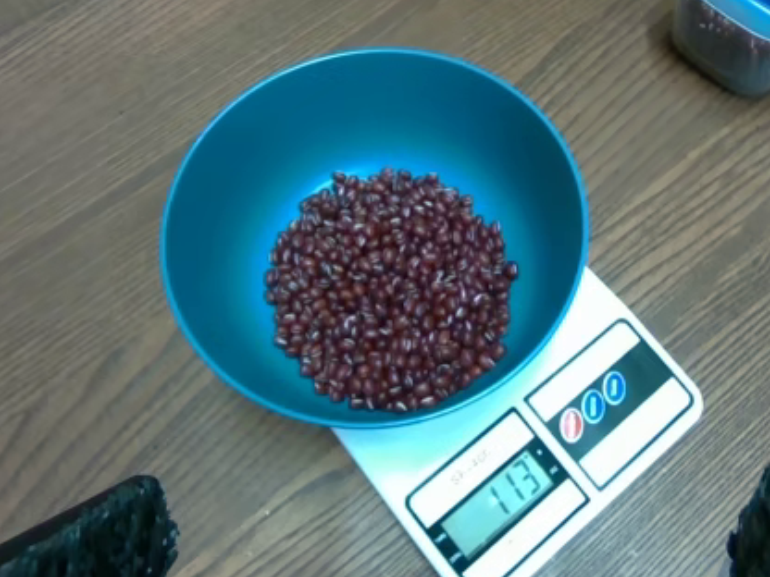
[request] Say how far the tool tip is from the teal bowl located at x=361, y=111. (Unit: inches) Leave out the unit.
[reply] 9.2
[request] tcp to the display located at x=506, y=494 along the approach axis, how far
(Unit: inches) Leave out the unit.
[reply] 5.4
[request] Must the jaws be moved left so they line up with the display located at x=506, y=494? (yes/no)
[reply] No.
